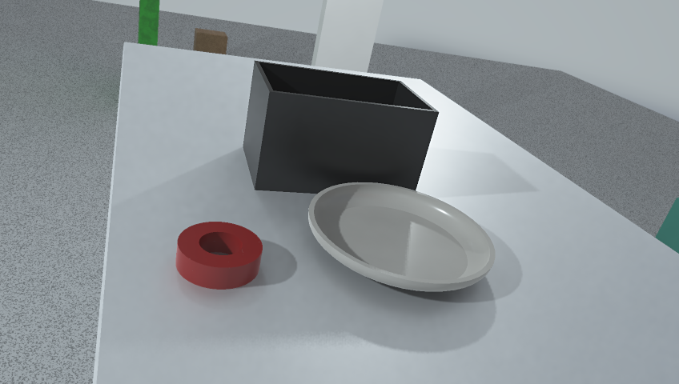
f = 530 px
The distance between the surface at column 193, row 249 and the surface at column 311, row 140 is 18.1 centimeters.
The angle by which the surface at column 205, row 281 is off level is 90°.
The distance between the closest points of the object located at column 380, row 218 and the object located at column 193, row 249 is 4.8 centimeters.
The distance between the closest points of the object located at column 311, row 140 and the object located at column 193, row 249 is 10.3 centimeters.
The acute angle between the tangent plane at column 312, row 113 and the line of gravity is 0°.
